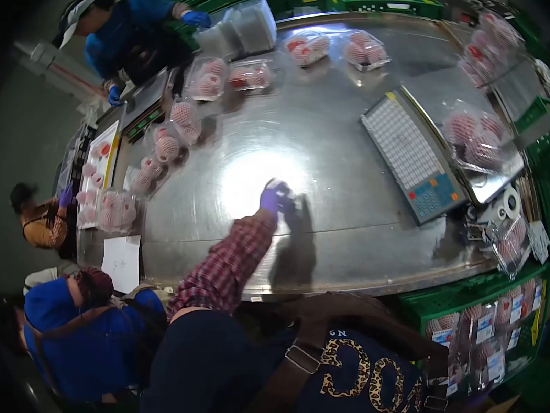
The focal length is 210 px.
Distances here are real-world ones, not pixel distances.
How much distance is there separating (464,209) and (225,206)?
27.12 inches

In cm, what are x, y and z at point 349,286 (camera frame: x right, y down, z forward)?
(18.8, 20.4, 48.7)

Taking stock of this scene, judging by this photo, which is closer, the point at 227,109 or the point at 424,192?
the point at 424,192

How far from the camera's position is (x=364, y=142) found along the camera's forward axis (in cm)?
55.6

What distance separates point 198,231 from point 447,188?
70.0 cm

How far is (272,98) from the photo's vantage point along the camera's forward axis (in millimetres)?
683

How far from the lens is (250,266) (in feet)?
1.271

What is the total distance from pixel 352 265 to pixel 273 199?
257 millimetres

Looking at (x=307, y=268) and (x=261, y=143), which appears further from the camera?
(x=261, y=143)

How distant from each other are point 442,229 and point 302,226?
0.390m

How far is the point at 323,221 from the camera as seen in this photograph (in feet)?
1.750

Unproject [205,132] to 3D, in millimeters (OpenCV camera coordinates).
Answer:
(-254, -269, 708)

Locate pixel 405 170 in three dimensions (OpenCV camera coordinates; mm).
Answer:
(309, -89, 431)

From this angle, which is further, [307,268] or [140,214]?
[140,214]

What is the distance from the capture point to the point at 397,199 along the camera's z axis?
484mm

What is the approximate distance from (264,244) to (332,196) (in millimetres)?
243

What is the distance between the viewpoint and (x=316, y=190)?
55.3 centimetres

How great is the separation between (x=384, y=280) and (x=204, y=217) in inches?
21.84

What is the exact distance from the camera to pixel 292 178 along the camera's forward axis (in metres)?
0.584

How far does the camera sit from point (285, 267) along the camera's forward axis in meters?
0.552

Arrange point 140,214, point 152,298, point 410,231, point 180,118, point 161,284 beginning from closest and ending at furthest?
1. point 410,231
2. point 152,298
3. point 180,118
4. point 161,284
5. point 140,214

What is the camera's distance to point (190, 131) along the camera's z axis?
2.158ft

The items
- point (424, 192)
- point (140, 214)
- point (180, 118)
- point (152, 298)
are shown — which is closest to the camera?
point (424, 192)
